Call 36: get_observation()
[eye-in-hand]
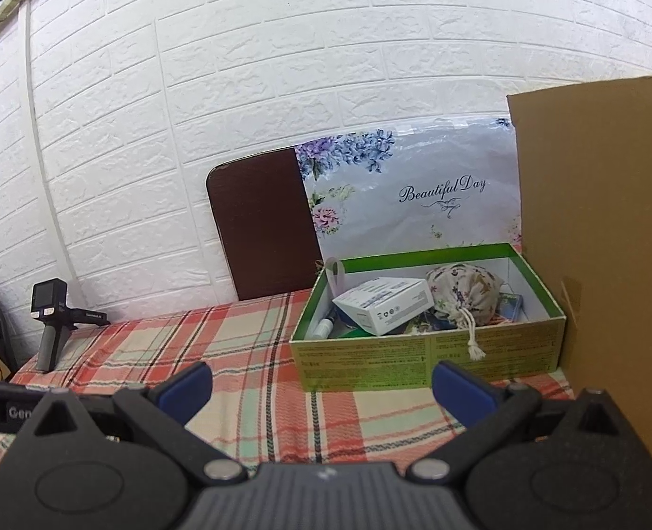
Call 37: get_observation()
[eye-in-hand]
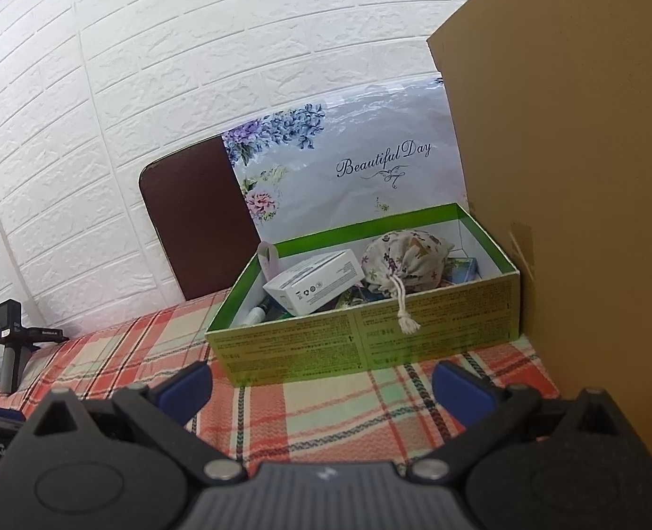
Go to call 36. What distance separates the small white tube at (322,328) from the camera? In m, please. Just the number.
0.411
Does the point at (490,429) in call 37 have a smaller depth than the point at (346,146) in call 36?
Yep
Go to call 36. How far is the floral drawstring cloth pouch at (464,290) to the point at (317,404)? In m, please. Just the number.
0.191
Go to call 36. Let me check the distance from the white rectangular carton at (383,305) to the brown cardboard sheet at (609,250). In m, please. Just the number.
0.218
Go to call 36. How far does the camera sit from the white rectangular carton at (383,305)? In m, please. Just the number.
0.345
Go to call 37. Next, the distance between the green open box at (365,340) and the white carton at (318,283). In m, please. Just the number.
0.068
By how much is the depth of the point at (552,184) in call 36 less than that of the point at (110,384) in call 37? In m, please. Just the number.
0.100
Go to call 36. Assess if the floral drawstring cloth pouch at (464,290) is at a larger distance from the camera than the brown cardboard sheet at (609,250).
Yep
